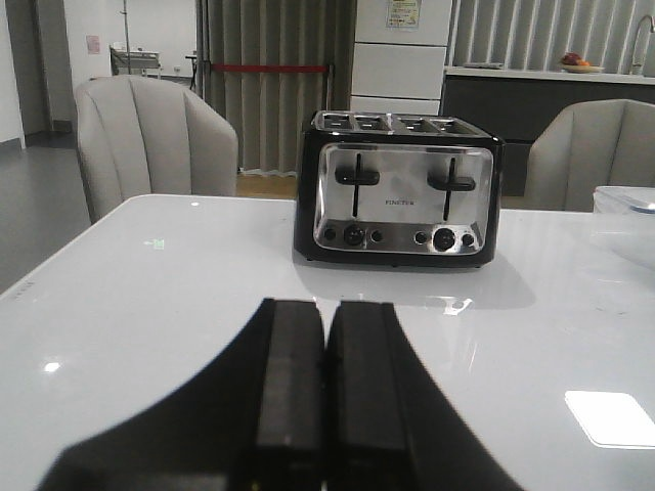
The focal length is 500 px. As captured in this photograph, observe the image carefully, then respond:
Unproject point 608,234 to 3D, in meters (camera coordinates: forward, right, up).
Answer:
(0.768, 0.425, -0.018)

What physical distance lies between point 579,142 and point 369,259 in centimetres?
128.3

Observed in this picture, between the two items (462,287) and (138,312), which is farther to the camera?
(462,287)

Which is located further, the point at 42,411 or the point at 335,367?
the point at 42,411

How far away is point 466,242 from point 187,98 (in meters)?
1.240

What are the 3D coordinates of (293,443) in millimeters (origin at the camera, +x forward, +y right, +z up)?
(70, -5, -31)

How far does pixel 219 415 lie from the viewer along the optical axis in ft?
0.235

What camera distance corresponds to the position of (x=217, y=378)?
8.3 cm

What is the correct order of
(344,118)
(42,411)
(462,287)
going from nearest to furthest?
(42,411)
(462,287)
(344,118)

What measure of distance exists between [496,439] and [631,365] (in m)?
0.188

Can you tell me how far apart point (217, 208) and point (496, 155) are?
475 mm

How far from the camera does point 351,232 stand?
0.632m

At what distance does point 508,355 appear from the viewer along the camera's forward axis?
47.4 cm

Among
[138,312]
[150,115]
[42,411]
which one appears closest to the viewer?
[42,411]

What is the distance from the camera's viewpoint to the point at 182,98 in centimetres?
161.2

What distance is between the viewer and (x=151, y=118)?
156.7cm

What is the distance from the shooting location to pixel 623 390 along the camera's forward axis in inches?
17.00

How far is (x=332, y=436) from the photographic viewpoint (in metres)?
0.072

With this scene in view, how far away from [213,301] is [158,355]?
0.354ft

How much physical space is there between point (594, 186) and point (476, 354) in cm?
140.2

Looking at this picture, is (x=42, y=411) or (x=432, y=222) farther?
(x=432, y=222)

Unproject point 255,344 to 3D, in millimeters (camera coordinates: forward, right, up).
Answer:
(96, -14, -23)

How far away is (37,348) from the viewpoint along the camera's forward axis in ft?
1.482
